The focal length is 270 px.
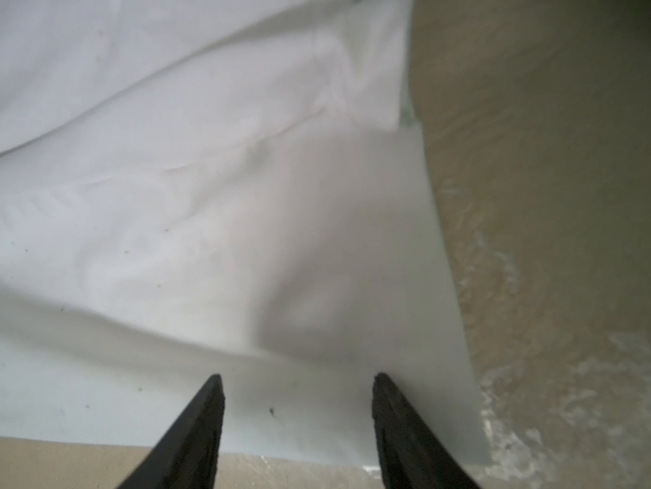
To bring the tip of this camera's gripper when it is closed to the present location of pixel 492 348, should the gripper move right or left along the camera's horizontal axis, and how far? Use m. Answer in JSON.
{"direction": "right", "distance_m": 0.066}

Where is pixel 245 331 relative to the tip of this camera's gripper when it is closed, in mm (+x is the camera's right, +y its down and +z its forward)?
(-23, -16, 16)

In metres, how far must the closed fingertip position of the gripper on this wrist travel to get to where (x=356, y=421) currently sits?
0.03

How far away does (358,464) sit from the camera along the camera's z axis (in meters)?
0.11

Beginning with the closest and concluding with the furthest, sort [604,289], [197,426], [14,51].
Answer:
[197,426] → [604,289] → [14,51]

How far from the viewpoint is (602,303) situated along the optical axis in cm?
9.3

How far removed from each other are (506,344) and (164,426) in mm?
146

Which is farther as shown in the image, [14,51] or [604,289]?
[14,51]

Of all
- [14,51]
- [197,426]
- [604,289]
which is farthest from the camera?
[14,51]

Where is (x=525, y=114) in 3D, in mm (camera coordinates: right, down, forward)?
(63, -38, 93)

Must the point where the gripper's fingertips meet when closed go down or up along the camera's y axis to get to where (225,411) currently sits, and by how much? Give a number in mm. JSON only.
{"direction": "down", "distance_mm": 19}

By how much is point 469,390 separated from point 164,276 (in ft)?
0.40

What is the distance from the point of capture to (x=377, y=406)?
9.4 centimetres

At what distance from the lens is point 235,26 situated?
0.10 m

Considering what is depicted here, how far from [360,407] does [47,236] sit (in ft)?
0.52

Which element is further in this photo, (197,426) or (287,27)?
(287,27)

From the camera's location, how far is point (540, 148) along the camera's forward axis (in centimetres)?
9.3

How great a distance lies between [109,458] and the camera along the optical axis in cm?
12.9

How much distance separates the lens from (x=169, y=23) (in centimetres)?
10.3

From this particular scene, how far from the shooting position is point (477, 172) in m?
0.10

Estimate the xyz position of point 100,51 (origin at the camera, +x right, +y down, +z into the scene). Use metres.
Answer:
(-0.098, -0.079, 0.109)

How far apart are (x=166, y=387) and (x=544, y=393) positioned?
145 mm

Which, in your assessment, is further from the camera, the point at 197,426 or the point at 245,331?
the point at 245,331

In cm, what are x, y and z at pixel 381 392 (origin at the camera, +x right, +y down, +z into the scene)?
(1.7, 4.4, 9.1)

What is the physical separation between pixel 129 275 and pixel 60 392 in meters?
0.08

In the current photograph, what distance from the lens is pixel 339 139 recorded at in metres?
0.10

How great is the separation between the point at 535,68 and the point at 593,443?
112 millimetres
